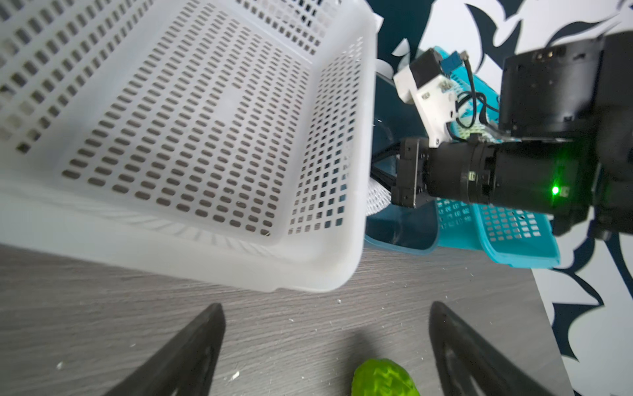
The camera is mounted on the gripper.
Input: Is the white basket at x=185, y=116 at a distance of less than 100 mm from the tips of the gripper fingers?
Output: no
